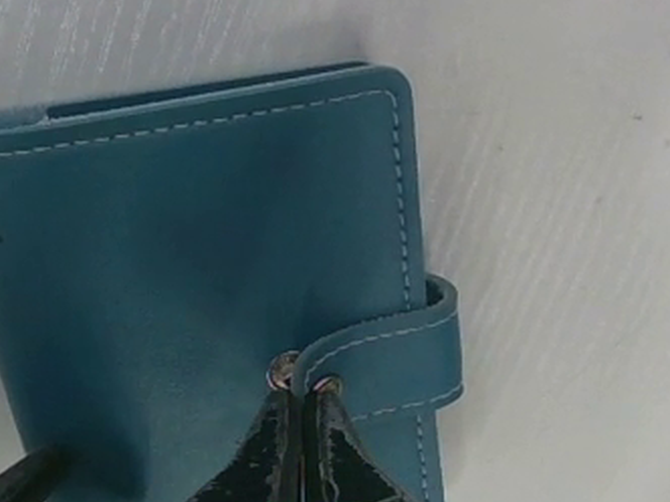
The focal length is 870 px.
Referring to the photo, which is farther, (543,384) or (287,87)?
(543,384)

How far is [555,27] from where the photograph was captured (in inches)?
6.40

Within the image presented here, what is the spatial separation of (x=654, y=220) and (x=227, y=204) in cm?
9.2

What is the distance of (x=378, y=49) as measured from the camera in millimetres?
157

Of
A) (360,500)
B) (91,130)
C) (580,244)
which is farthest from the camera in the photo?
(580,244)

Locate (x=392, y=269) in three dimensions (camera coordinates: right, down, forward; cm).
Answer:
(1.0, 0.3, 15.5)

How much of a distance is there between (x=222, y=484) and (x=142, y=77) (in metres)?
0.078

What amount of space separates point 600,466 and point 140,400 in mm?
111

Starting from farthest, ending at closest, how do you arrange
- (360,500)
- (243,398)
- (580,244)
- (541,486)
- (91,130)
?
1. (541,486)
2. (580,244)
3. (243,398)
4. (91,130)
5. (360,500)

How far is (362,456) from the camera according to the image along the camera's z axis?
0.109 metres

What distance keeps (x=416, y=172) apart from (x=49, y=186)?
0.061 metres

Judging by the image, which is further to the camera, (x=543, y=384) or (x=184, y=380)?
(x=543, y=384)

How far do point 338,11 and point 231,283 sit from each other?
50 mm

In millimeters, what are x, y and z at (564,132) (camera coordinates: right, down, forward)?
(44, -23, 170)

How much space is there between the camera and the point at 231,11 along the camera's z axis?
0.149m

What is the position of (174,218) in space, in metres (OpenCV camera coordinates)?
(-0.026, -0.005, 0.143)

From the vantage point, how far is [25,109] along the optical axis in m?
0.146

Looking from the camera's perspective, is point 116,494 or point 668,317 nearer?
point 116,494

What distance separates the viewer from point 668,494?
211mm

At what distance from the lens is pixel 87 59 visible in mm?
147

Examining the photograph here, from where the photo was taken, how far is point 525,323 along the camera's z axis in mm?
184

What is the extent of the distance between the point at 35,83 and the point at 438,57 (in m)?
0.070

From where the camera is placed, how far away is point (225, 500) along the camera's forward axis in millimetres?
94
